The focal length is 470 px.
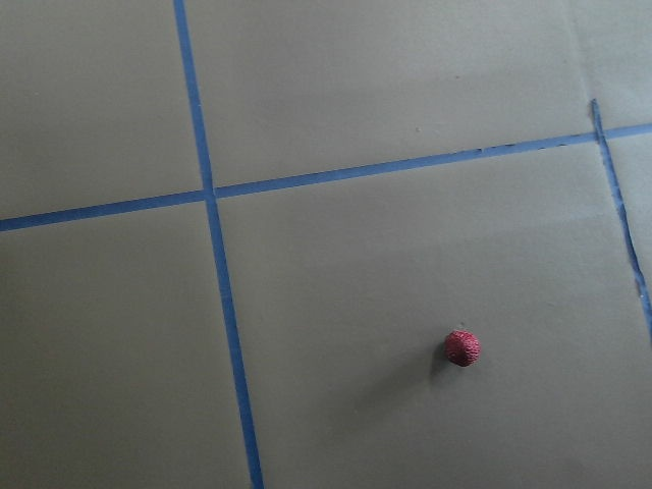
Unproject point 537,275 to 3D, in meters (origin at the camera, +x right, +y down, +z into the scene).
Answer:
(0.202, 0.027, 0.455)

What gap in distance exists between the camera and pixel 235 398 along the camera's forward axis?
1.313ft

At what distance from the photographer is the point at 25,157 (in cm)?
40.6

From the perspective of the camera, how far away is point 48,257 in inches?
15.60

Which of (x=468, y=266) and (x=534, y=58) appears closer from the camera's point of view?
(x=468, y=266)

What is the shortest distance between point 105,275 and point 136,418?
12.1 centimetres

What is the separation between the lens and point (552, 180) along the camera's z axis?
473mm

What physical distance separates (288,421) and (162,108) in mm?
299

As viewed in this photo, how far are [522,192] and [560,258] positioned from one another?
0.074 meters

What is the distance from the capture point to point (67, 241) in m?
0.400

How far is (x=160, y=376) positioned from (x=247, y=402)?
0.075 meters

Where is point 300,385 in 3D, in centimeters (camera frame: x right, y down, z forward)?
(-2.3, 11.9, 40.9)

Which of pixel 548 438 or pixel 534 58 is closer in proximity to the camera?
pixel 548 438

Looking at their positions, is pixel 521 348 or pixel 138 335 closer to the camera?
pixel 138 335

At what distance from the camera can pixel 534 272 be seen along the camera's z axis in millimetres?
455

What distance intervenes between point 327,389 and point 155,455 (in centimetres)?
15.0

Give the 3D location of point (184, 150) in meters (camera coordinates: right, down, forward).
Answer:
(-0.127, -0.087, 0.426)

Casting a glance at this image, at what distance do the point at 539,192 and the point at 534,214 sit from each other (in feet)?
0.079

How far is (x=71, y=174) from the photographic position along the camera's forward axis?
409mm

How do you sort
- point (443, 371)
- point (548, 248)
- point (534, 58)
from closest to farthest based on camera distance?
1. point (443, 371)
2. point (548, 248)
3. point (534, 58)

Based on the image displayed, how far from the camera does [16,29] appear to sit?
1.382ft

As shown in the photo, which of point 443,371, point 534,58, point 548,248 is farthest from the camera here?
point 534,58

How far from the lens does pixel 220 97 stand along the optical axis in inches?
17.25
